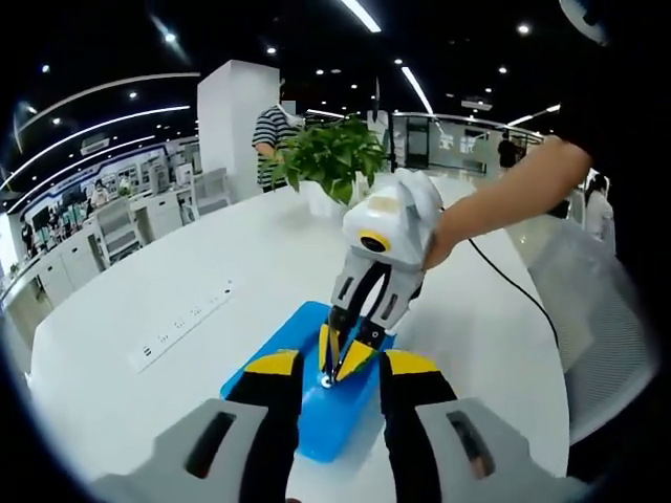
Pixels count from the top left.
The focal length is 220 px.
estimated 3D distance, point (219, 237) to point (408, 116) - 5.9 metres
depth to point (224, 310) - 0.3 metres
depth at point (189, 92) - 2.7 metres
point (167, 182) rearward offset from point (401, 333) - 2.0 metres
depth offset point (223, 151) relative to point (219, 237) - 2.0 metres
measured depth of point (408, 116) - 4.9 metres
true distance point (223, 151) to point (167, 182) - 1.0 metres
